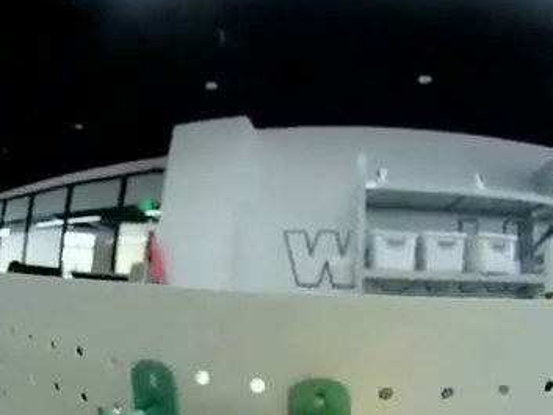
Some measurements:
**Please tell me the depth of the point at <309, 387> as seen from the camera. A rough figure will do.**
about 0.1 m

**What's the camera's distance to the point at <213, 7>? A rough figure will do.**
about 1.8 m

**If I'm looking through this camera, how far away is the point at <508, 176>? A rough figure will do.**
about 2.4 m

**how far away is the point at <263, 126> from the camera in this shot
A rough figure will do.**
about 3.1 m

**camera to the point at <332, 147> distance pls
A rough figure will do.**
about 2.9 m

